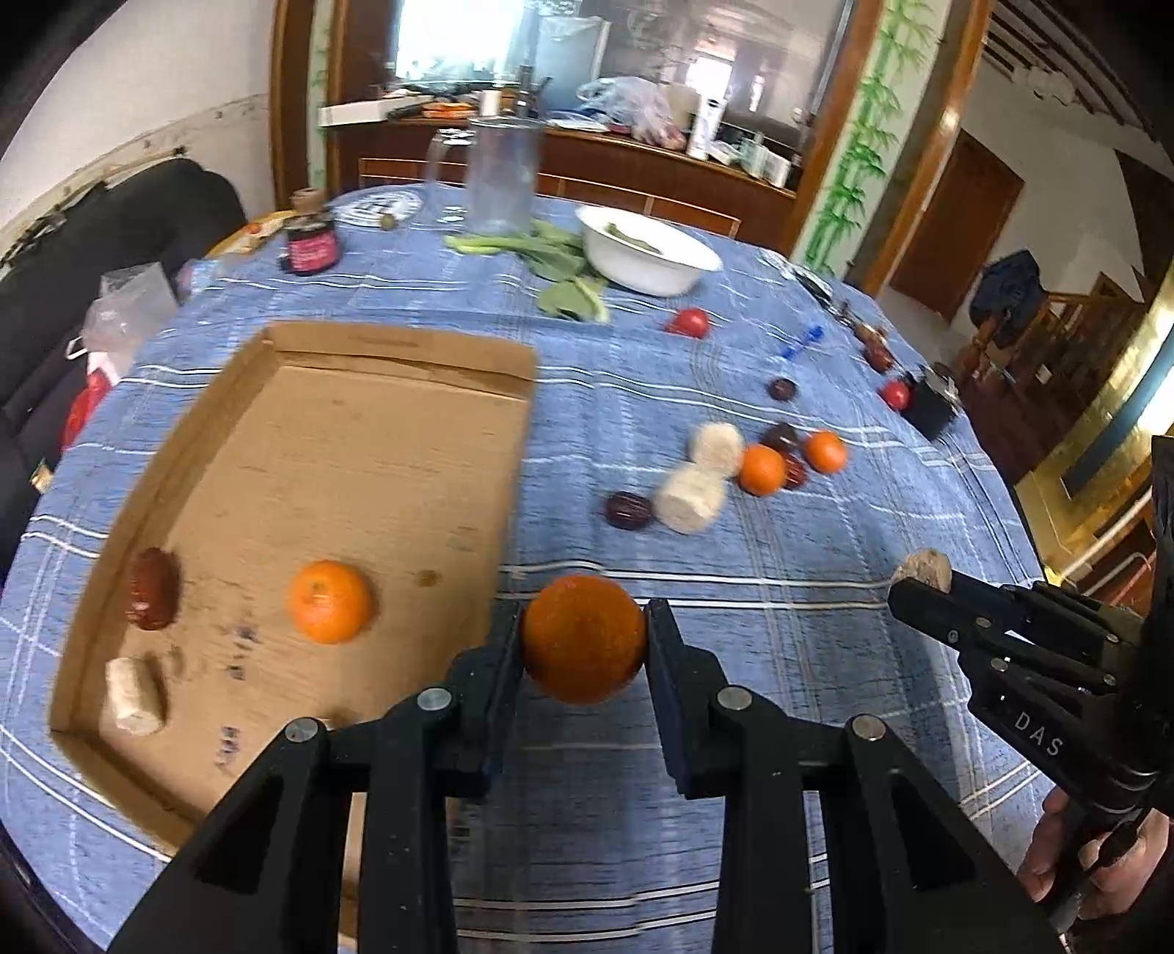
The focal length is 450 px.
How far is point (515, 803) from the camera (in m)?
0.147
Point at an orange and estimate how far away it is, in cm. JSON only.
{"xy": [585, 641], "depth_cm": 10.1}
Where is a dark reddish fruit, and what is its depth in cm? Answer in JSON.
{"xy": [629, 511], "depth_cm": 23.4}
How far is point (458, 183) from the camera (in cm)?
85.2
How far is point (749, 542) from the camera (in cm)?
25.2
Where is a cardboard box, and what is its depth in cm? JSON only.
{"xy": [365, 445], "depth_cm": 24.0}
